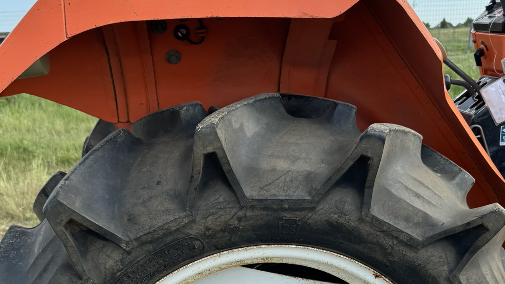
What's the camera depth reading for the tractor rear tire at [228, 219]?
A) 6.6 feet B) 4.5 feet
B) 4.5 feet
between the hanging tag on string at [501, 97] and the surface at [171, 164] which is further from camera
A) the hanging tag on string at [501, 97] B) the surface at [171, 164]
A) the hanging tag on string at [501, 97]
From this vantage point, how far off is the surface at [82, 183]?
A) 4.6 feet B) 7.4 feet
A) 4.6 feet
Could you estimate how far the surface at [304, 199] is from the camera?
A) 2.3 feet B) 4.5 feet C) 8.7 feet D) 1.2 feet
B) 4.5 feet
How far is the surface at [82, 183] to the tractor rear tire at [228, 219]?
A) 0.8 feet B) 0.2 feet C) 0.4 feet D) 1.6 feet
A) 0.8 feet
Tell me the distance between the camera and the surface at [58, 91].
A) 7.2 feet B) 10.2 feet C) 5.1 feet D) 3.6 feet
C) 5.1 feet
